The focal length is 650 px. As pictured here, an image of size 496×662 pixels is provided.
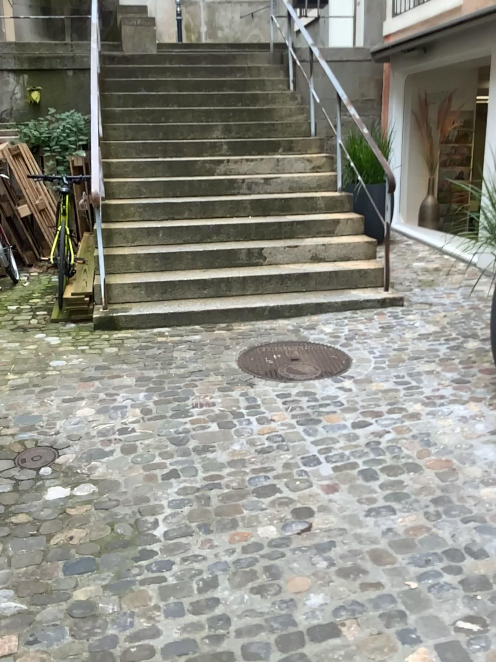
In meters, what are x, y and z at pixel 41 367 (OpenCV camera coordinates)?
(-1.27, 0.22, 3.96)

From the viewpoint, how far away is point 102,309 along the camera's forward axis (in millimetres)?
4825

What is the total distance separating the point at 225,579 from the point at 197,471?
70 centimetres

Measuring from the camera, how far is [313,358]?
4030mm

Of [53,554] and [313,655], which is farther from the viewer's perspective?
[53,554]

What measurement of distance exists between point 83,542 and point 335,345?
232 cm

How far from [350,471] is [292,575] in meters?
0.71

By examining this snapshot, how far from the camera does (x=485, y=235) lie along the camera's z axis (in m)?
3.33

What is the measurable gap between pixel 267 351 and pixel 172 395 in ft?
2.63

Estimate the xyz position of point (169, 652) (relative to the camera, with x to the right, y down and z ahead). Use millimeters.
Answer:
(-230, 943, 1936)

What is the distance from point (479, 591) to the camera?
214 cm

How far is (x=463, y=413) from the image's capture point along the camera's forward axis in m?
3.28

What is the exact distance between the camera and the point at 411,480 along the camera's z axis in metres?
2.73

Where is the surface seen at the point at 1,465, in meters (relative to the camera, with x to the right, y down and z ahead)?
(-1.10, 0.60, 2.90)

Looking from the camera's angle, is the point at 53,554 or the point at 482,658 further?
the point at 53,554

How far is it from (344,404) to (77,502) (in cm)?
148

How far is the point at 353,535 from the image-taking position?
7.90 feet

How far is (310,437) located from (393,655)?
130 cm

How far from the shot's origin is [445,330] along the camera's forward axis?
446 cm

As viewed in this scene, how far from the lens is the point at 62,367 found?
397 centimetres
